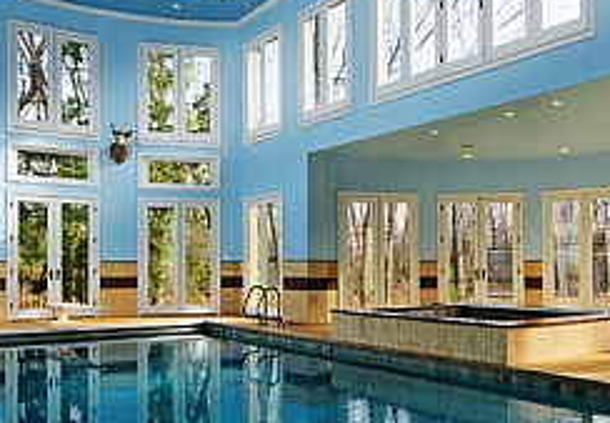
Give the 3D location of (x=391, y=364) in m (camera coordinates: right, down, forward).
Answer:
(0.96, 1.67, 7.86)

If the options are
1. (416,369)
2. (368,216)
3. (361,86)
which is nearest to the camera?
(416,369)

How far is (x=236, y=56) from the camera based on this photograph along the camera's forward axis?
551 inches

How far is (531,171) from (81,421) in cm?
917

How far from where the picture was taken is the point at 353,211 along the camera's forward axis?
40.8ft

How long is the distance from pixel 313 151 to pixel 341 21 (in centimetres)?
200

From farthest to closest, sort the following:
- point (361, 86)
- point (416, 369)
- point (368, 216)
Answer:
point (368, 216) → point (361, 86) → point (416, 369)

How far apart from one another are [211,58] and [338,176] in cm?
373

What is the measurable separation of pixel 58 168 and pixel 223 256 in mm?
3229

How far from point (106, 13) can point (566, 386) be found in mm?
10726

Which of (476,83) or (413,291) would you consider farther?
(413,291)

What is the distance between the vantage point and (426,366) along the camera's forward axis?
24.4ft

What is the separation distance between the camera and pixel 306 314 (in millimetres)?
11651

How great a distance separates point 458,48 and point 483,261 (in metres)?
5.14

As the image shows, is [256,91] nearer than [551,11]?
No

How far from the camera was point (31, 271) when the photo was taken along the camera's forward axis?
12.8 meters

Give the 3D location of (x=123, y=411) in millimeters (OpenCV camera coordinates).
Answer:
(-1479, 1667, 6152)

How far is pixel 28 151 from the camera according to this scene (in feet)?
42.6

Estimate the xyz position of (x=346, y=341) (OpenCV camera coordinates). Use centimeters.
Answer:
(53, 160, 889)

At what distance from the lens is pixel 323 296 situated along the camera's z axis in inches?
459

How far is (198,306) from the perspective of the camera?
1384 centimetres

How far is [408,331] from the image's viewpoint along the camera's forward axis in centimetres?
807

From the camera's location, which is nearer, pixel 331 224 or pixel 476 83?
pixel 476 83
